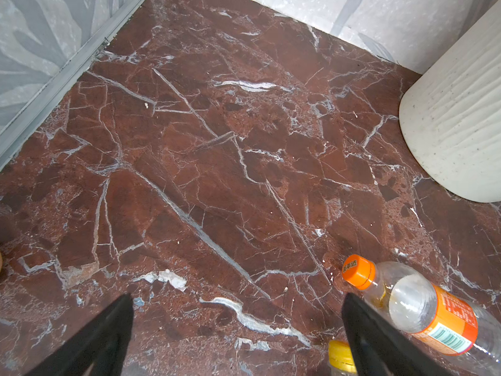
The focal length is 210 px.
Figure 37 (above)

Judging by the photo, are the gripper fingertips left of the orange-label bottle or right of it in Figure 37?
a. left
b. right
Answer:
a
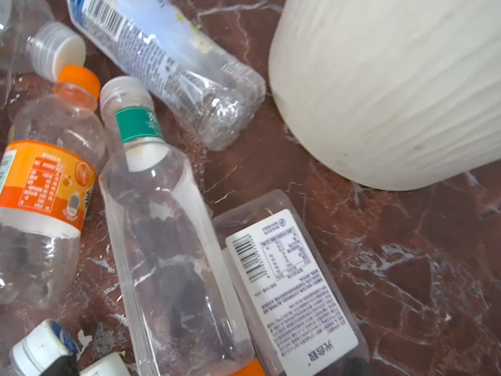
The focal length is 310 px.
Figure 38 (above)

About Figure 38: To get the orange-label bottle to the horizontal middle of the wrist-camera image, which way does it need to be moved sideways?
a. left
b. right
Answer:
b
